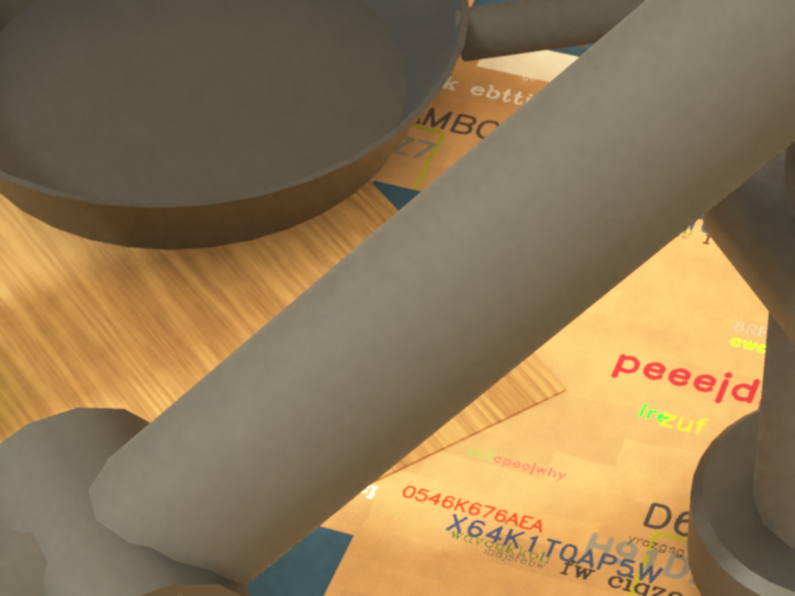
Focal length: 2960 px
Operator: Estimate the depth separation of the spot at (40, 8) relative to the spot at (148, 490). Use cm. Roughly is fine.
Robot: about 35 cm
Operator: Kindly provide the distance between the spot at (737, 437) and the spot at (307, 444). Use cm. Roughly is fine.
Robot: about 20 cm
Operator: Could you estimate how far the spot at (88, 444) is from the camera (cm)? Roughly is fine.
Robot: about 98 cm
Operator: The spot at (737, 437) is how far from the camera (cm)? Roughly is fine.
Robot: about 106 cm
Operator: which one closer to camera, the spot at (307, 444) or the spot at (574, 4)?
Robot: the spot at (307, 444)
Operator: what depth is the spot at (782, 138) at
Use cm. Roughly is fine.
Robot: about 88 cm
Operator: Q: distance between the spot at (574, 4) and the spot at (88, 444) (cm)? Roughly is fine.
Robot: about 34 cm
